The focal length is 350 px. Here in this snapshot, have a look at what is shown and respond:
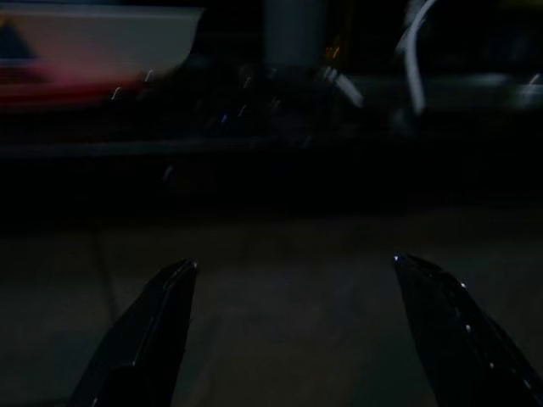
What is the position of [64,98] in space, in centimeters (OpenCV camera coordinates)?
(-15.5, -7.6, 25.4)

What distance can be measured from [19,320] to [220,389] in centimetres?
20.1

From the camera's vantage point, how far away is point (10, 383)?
31.7 centimetres

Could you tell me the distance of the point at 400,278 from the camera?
0.11 metres

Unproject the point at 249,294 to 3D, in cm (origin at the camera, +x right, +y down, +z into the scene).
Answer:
(-2.1, 8.4, 30.5)

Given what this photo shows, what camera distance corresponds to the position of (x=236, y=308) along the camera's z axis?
0.31 m

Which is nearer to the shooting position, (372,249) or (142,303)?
(142,303)

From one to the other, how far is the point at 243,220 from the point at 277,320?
118 mm

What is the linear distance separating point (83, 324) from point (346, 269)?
0.773ft

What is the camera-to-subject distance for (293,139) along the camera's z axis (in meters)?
0.23

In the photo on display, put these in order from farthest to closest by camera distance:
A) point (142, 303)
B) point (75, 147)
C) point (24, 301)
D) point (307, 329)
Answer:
point (307, 329)
point (24, 301)
point (75, 147)
point (142, 303)

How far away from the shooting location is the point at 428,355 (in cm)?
8.7

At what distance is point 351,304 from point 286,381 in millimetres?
122

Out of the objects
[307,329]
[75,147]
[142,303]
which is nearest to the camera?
[142,303]

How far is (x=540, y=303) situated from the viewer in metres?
0.37

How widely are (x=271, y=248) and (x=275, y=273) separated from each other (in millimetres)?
28

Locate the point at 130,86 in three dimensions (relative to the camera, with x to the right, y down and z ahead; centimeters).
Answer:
(-12.0, -9.6, 28.7)

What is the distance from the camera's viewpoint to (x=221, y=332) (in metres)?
0.32

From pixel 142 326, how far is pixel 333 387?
1.229ft

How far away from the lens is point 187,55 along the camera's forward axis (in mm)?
304

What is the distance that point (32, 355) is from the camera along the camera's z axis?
304 mm

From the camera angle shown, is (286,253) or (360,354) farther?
(360,354)
